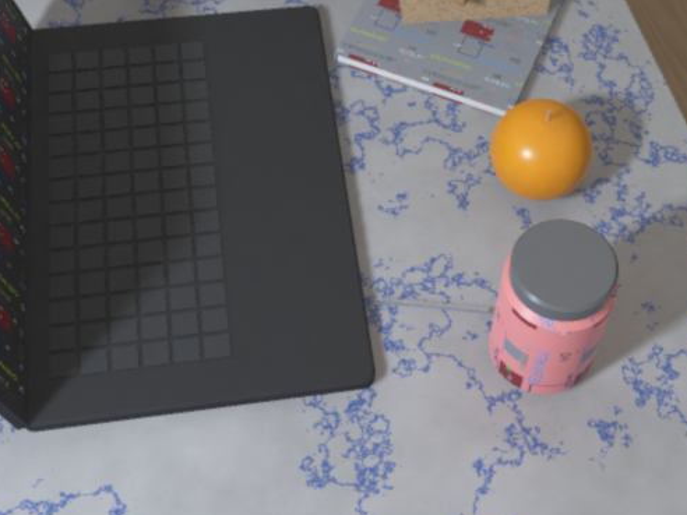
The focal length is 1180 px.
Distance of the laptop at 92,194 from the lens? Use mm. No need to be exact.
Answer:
818 millimeters from the camera.
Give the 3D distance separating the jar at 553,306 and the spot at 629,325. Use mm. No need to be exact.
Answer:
139 millimeters or so.
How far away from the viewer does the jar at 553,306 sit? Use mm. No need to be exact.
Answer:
Close to 657 millimeters.
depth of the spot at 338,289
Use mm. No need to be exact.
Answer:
That's 778 millimeters.
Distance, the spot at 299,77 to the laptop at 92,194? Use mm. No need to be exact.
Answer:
Estimated: 172 millimeters.
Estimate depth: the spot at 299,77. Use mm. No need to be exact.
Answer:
Estimated at 872 millimeters.
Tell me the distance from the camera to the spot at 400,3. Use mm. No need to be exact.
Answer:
The depth is 908 millimeters.
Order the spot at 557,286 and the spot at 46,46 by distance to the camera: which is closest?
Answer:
The spot at 557,286, I think.
